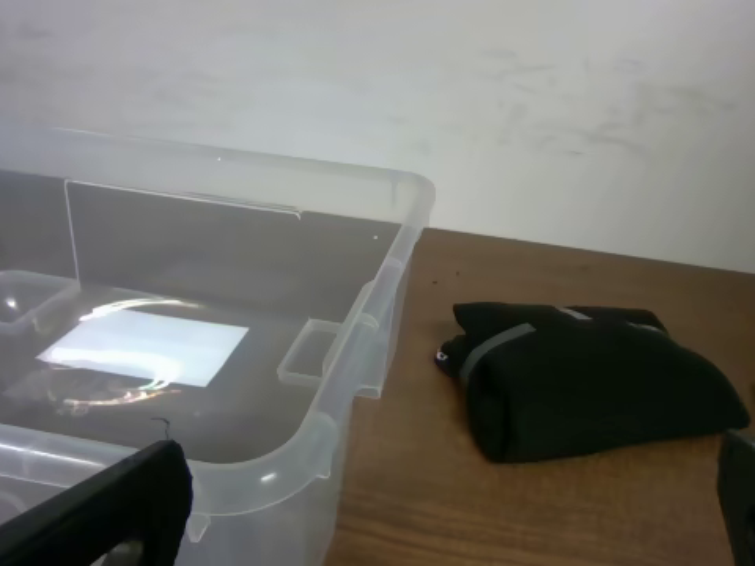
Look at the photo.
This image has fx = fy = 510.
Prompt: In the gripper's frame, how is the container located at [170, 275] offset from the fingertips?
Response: left 222 mm, down 101 mm and forward 315 mm

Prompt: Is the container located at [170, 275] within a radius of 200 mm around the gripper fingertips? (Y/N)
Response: N

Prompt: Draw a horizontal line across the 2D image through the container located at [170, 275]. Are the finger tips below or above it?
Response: below

